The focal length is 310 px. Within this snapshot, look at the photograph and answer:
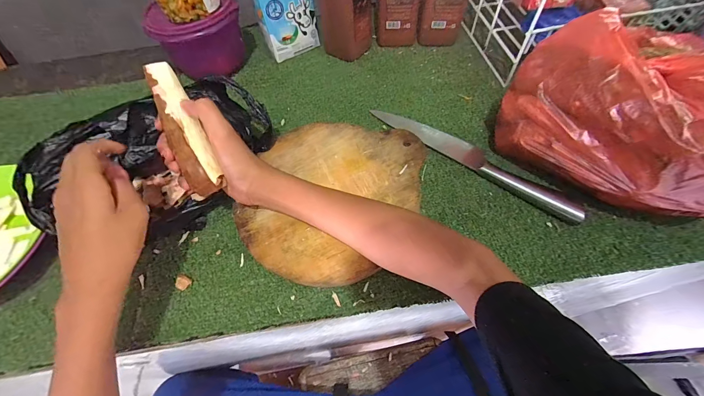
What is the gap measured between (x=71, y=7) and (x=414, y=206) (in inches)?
62.12

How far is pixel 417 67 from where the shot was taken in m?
0.555

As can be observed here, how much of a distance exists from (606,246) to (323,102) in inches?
17.38

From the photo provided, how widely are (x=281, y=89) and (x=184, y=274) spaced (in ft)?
1.121

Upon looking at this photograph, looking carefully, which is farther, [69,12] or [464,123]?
[69,12]

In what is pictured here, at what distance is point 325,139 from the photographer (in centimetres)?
44.5

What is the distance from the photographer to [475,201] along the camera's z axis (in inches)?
15.93

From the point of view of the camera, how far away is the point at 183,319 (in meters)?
0.345

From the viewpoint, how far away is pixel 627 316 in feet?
3.051

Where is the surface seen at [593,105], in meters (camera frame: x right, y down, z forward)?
(0.242, -0.093, 0.305)

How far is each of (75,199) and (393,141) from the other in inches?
14.05

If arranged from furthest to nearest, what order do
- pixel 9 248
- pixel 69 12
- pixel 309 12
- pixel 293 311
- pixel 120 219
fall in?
pixel 69 12 > pixel 309 12 > pixel 9 248 > pixel 293 311 > pixel 120 219

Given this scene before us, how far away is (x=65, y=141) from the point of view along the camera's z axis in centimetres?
35.5

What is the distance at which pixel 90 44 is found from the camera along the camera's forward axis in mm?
1245

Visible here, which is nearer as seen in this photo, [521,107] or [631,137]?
[631,137]

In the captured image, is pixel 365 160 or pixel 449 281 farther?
pixel 365 160

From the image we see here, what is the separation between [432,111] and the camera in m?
0.495

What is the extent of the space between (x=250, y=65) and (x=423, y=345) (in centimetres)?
63.9

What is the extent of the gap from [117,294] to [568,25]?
53.9 cm

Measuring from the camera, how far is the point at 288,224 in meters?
0.381

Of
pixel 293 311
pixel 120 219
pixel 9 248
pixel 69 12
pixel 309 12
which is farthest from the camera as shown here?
pixel 69 12

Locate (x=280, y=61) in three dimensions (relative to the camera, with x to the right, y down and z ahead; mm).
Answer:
(-136, -257, 578)

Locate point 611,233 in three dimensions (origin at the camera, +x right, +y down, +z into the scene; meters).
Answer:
(0.320, 0.044, 0.377)
